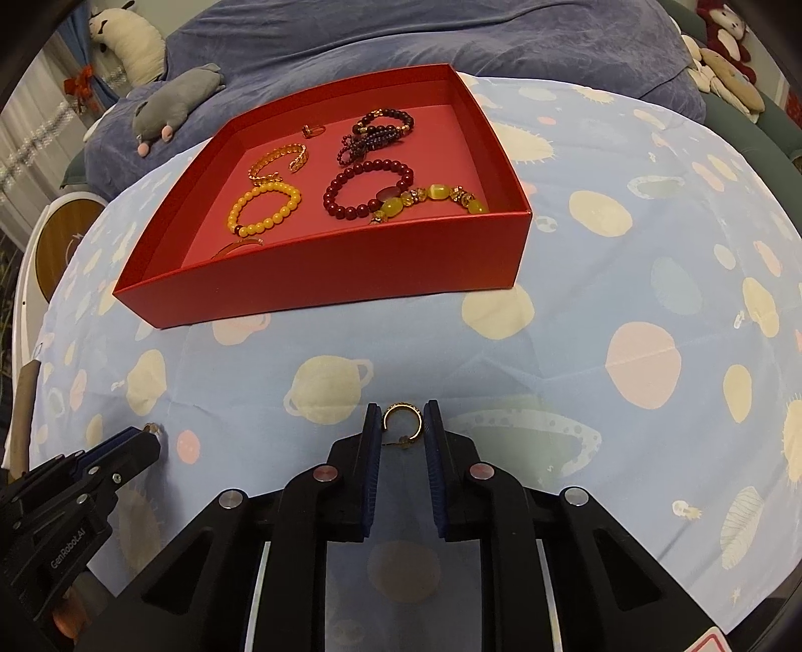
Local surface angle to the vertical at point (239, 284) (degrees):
1°
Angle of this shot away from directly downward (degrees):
30°
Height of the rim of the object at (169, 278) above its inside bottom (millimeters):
49 millimetres
